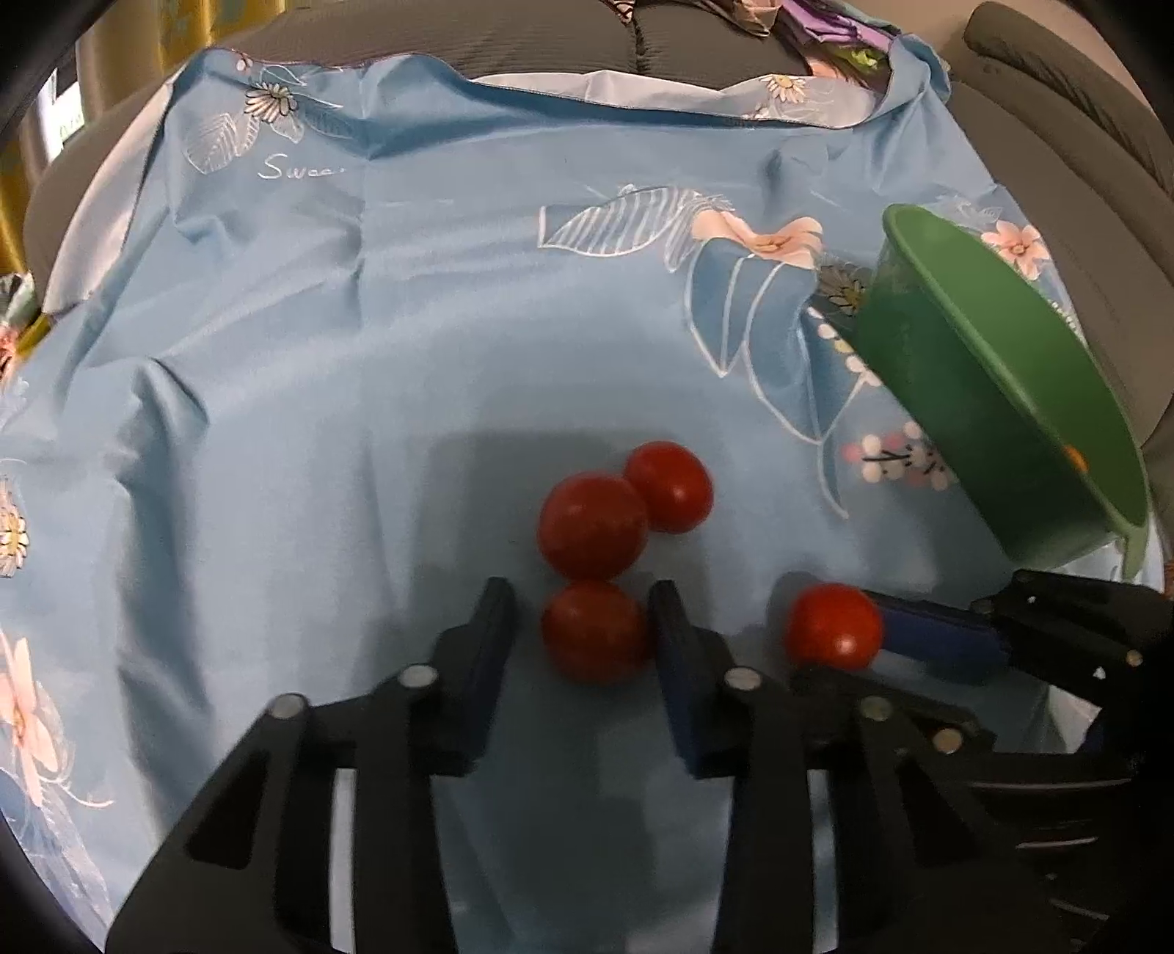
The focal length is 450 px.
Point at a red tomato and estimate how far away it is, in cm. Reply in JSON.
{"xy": [666, 475], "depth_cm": 13.0}
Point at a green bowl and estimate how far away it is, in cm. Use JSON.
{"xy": [935, 310], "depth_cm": 11.1}
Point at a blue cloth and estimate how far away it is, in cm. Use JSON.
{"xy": [393, 296], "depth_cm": 16.8}
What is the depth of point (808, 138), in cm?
35.5
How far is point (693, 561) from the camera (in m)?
0.136
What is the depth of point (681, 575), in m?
0.133
